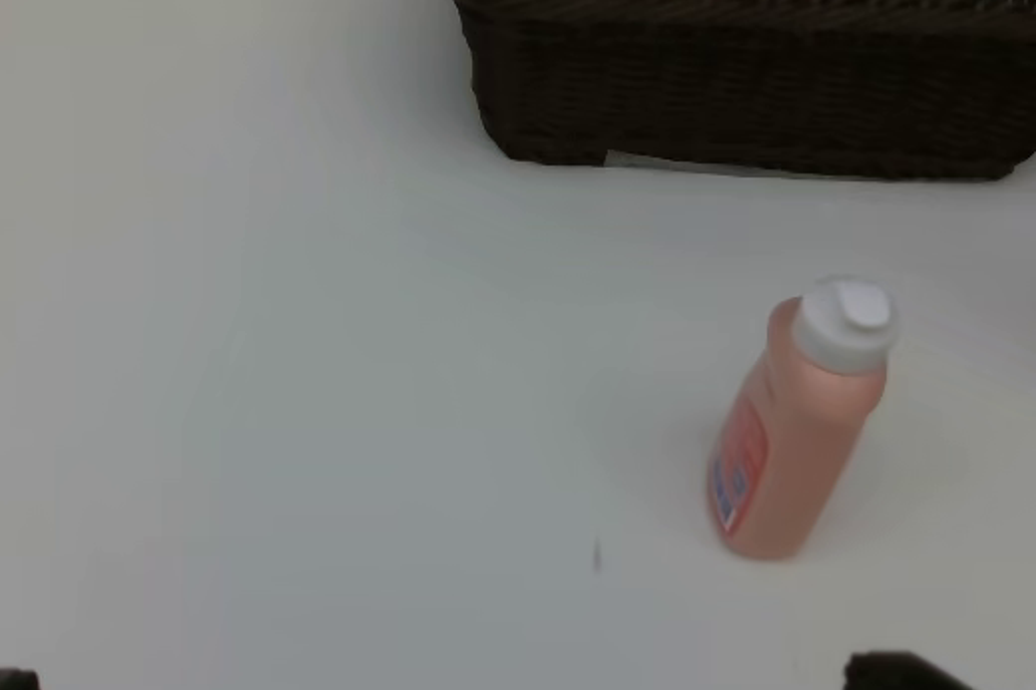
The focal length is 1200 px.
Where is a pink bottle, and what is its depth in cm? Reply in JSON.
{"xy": [807, 397], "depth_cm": 34.2}
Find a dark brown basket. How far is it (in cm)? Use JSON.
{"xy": [817, 46], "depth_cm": 45.7}
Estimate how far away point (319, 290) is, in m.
0.49
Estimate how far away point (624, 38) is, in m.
0.46
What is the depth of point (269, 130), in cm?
54.5
